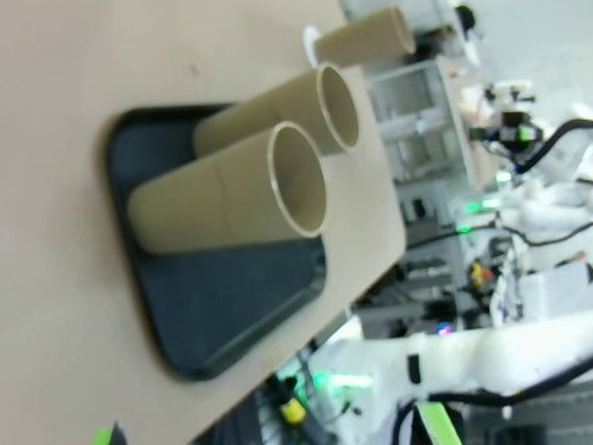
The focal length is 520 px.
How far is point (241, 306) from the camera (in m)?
0.553
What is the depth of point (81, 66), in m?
0.434
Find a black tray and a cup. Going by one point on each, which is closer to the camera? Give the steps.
Black tray: pixel (213, 301), depth: about 52.0 cm
Cup: pixel (258, 192), depth: about 35.3 cm
Comparison: 35.3 < 52.0
Closer to the camera: cup
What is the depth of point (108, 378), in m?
0.403
